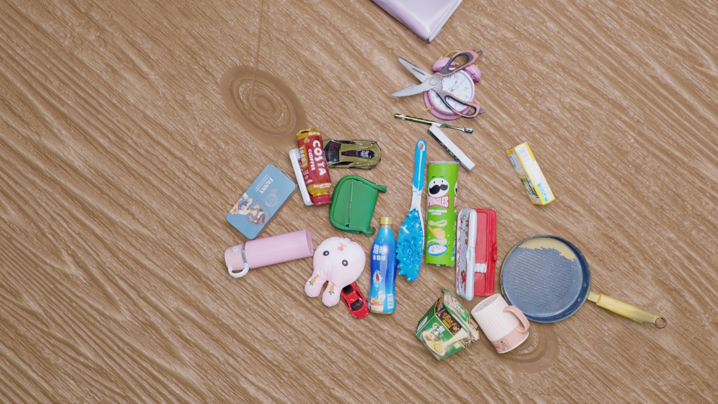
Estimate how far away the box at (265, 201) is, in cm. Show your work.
Edge pixels: (284, 173), (237, 230)
Real size parallel to the image plane ≈ 17.1 cm
Size in pixels = √((284 - 237)² + (230 - 173)²) = 74 px
Focal length ≈ 510 px
Depth = focal length · real size / size in pixels = 510 · 17.1 / 74 = 117.9 cm
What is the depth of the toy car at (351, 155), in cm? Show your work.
Edge pixels: (324, 154), (380, 154)
Real size parallel to the image plane ≈ 13.0 cm
Size in pixels = 380 - 324 = 56 px
Depth = focal length · real size / size in pixels = 510 · 13.0 / 56 = 118.4 cm
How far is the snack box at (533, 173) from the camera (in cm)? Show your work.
Edge pixels: (516, 146), (545, 204)
Real size parallel to the image plane ≈ 14.5 cm
Size in pixels = √((545 - 516)² + (204 - 146)²) = 65 px
Depth = focal length · real size / size in pixels = 510 · 14.5 / 65 = 113.8 cm
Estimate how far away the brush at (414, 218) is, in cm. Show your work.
Edge pixels: (418, 141), (410, 281)
Real size parallel to the image plane ≈ 31.9 cm
Size in pixels = √((418 - 410)² + (281 - 141)²) = 140 px
Depth = focal length · real size / size in pixels = 510 · 31.9 / 140 = 116.2 cm
